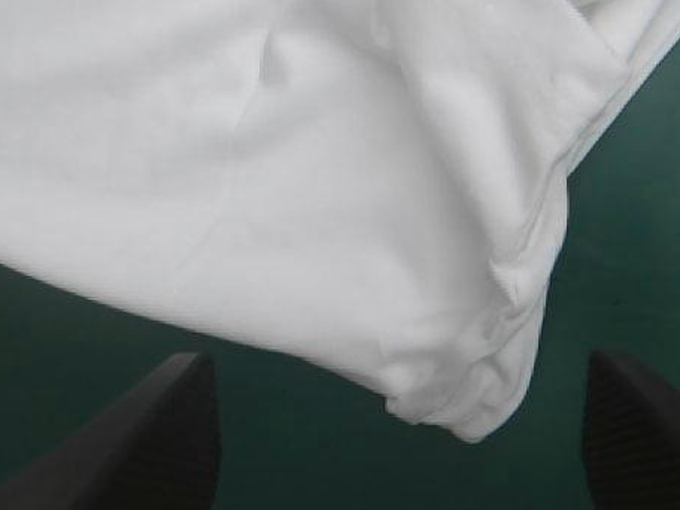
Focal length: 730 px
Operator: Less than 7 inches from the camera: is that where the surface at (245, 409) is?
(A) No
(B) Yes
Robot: (A)
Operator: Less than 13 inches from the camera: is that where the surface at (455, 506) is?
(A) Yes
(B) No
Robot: (A)
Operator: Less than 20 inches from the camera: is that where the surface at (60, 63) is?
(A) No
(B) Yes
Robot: (B)
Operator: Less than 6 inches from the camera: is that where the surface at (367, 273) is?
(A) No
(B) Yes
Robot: (A)
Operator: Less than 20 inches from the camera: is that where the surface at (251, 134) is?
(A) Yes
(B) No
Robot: (A)
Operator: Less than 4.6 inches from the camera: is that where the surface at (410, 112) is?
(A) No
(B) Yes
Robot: (A)
